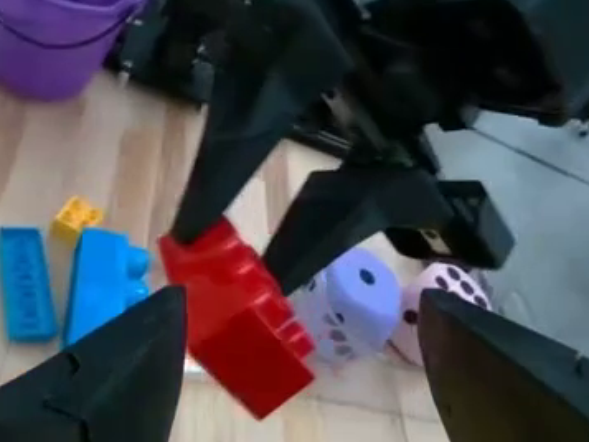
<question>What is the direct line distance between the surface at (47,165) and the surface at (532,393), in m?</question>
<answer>Around 0.497 meters.</answer>
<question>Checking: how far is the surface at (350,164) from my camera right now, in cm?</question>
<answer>22.5 centimeters or so.</answer>
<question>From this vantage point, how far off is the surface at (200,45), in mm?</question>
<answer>It's roughly 640 millimeters from the lens.</answer>
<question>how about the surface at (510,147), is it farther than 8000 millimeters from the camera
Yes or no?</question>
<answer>No</answer>
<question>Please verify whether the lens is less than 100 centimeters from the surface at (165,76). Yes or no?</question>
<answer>Yes</answer>
